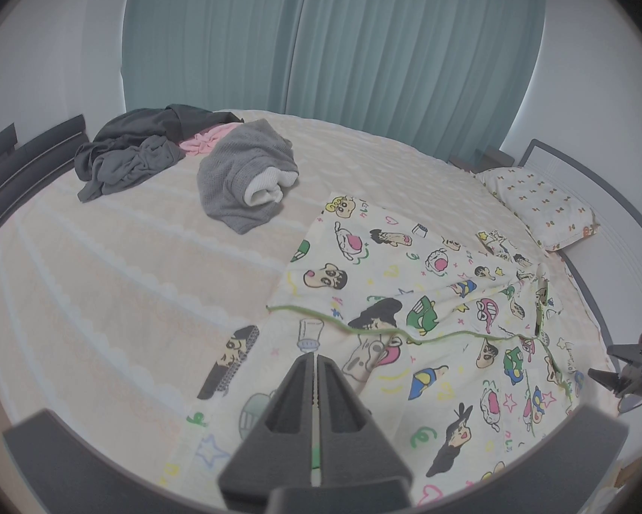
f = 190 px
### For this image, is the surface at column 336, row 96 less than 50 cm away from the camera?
no

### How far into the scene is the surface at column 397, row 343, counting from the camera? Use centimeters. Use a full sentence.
Seen from the camera, the surface at column 397, row 343 lies at a depth of 15.4 cm.

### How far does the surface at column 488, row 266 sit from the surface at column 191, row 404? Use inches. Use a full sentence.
The vector from the surface at column 191, row 404 to the surface at column 488, row 266 has a length of 17.1 in.

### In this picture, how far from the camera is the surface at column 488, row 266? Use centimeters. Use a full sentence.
From the viewpoint of this photo, the surface at column 488, row 266 is 27.9 cm away.

